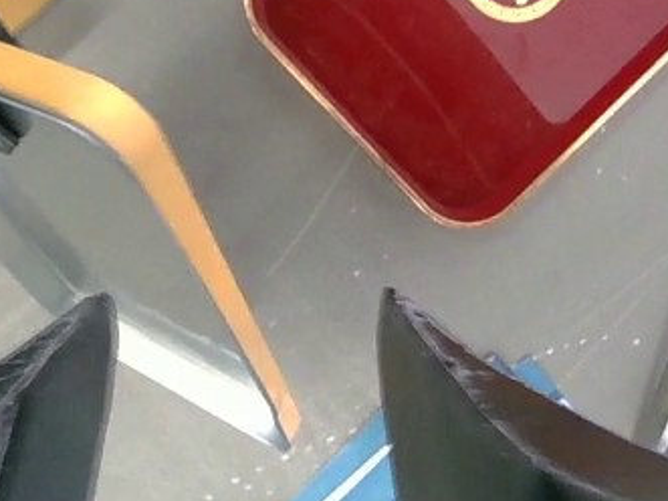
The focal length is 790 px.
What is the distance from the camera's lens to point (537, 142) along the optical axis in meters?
0.397

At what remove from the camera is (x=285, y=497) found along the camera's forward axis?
1.313ft

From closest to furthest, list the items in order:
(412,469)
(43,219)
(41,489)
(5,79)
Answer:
(41,489) < (412,469) < (5,79) < (43,219)

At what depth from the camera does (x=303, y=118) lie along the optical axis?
389 millimetres

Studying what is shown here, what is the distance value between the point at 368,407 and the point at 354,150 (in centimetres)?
12.7

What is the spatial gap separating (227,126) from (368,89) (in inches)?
2.82

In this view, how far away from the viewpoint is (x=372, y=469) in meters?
0.401

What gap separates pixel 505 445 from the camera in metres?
0.084

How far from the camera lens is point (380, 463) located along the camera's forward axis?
0.401 meters

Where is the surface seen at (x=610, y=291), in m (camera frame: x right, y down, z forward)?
(0.137, 0.020, 0.410)

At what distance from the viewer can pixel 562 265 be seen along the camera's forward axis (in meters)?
0.407

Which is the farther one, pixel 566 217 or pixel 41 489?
pixel 566 217

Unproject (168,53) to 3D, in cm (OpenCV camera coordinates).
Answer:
(-8.2, -9.7, 38.1)

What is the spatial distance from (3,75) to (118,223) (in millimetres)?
69

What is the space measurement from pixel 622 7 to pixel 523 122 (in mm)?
76

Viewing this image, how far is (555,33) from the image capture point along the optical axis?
0.396 metres

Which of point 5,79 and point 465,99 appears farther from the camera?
point 465,99

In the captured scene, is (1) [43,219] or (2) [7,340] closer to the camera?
(1) [43,219]

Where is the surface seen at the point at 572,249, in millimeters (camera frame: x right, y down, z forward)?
(118, -1, 407)

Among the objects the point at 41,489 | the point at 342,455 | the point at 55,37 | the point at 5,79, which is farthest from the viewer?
the point at 342,455

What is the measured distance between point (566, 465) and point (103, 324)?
8.4 cm

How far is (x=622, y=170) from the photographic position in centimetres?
40.7

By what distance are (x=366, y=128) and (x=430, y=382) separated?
0.950 ft
